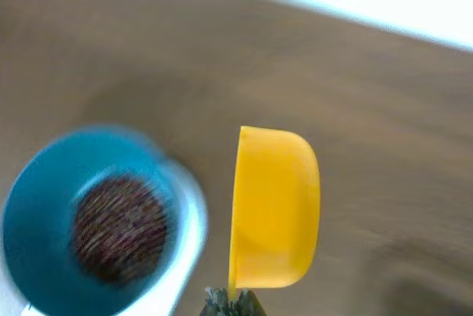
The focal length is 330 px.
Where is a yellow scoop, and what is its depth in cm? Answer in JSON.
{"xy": [275, 213], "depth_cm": 9.5}
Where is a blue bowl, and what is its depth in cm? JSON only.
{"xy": [98, 153], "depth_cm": 33.1}
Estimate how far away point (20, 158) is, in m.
0.430
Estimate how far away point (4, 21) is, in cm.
49.2
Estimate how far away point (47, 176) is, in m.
0.320
